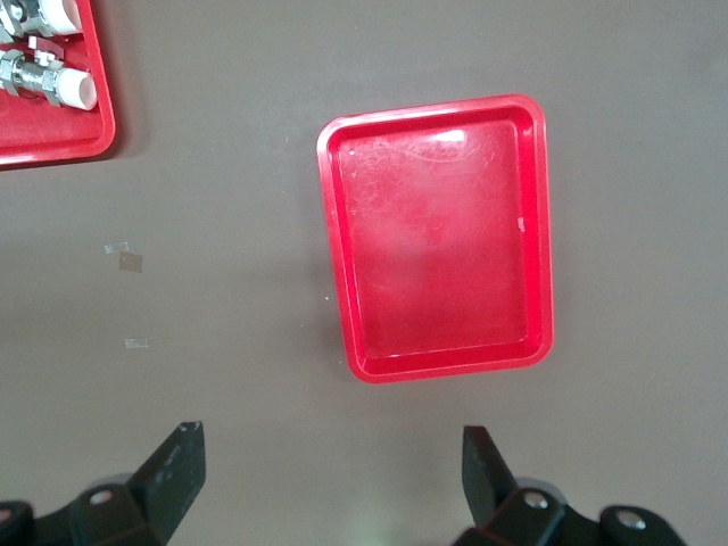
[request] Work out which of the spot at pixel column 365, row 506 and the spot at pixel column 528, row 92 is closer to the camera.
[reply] spot at pixel column 528, row 92
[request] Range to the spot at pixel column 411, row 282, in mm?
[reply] 569
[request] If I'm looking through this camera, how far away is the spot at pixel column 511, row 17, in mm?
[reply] 501
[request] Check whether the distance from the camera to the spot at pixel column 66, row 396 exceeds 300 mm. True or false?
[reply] True
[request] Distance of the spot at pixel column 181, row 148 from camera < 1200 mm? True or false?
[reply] True
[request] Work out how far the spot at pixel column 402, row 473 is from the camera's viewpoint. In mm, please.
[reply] 632
